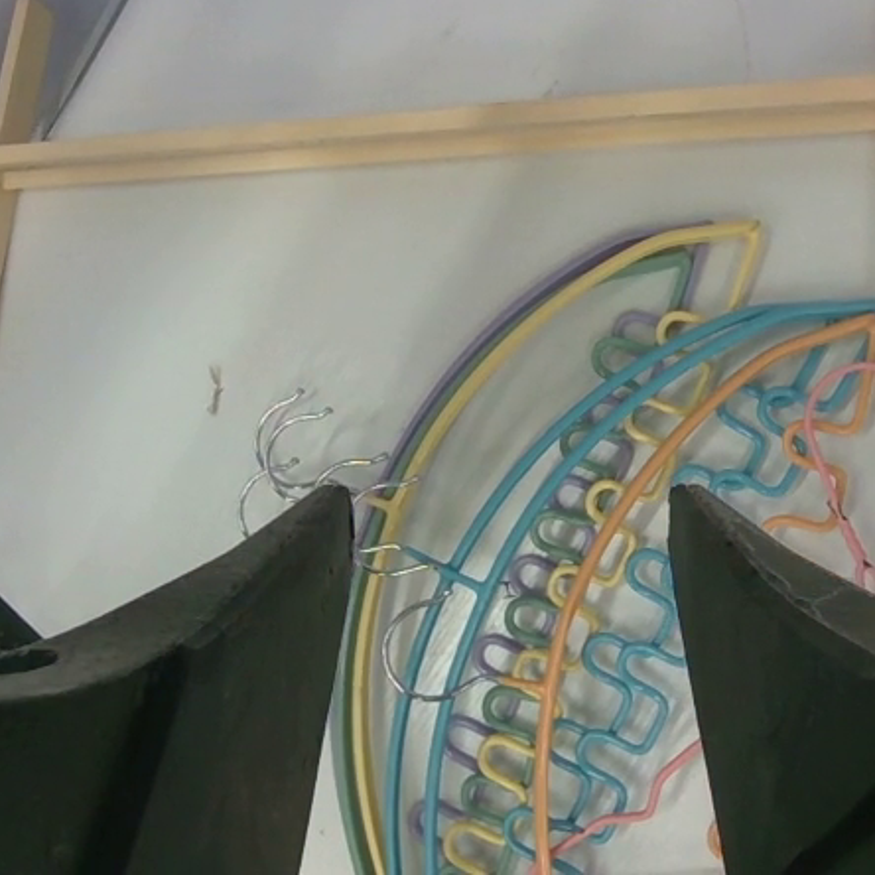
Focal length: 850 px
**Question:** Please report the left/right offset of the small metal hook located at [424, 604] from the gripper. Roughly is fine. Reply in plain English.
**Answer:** Estimate: 5 centimeters left.

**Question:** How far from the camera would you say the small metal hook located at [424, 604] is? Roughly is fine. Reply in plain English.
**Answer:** Looks like 46 centimeters.

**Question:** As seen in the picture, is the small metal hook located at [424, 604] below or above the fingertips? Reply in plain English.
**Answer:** In the picture, the small metal hook located at [424, 604] is below the fingertips.

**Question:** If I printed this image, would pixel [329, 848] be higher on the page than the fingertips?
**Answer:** No.

